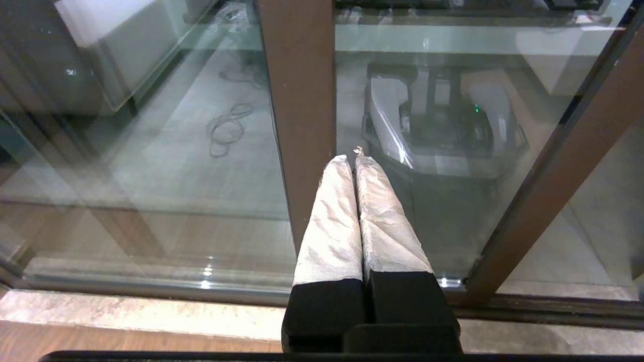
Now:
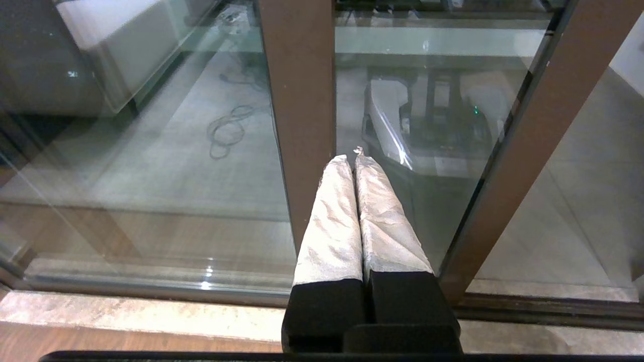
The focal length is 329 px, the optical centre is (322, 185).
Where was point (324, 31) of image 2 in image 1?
[324, 29]
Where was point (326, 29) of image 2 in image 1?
[326, 27]
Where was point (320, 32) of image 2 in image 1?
[320, 30]
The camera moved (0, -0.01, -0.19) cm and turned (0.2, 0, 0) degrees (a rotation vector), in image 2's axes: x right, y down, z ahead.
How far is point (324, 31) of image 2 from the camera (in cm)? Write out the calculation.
Same point in image 1: (324, 29)
Lens distortion: small
Corrected for the turn = (324, 29) rotated by (-0.2, 0, 0) degrees = (324, 30)
Disparity in y = 30 − 31 = -1 px, too small to triangulate
Depth by eye ≈ 30.6 cm
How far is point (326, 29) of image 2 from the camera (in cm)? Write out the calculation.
Same point in image 1: (326, 27)
Lens distortion: small
Corrected for the turn = (326, 27) rotated by (-0.2, 0, 0) degrees = (326, 28)
Disparity in y = 28 − 29 = -1 px, too small to triangulate
Depth by eye ≈ 30.5 cm
